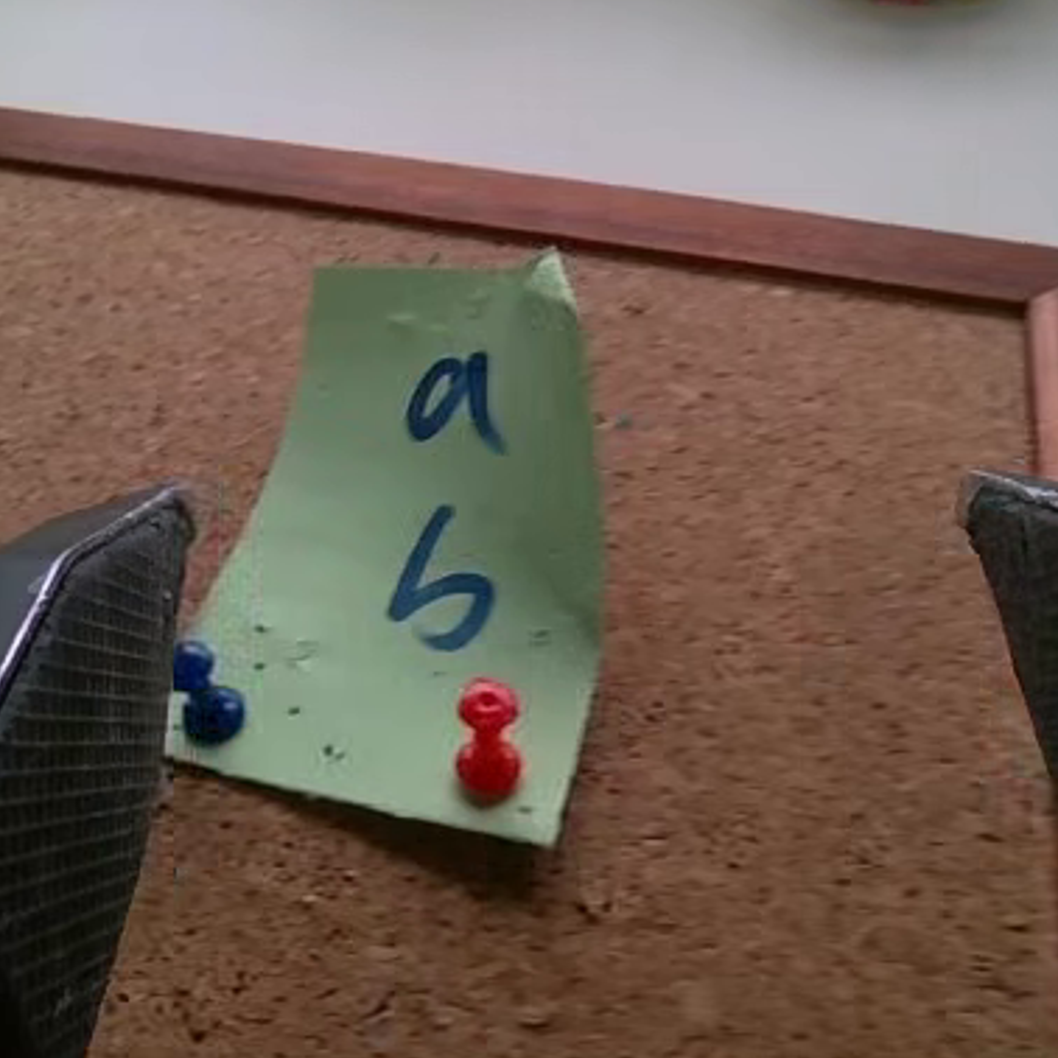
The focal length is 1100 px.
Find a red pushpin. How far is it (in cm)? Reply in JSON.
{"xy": [488, 765], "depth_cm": 11.8}
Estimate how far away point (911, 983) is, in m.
0.11
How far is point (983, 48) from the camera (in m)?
0.27
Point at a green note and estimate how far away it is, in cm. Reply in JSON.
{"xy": [421, 549], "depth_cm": 14.6}
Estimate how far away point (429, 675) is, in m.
0.13
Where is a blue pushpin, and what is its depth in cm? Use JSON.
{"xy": [214, 709], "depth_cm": 12.9}
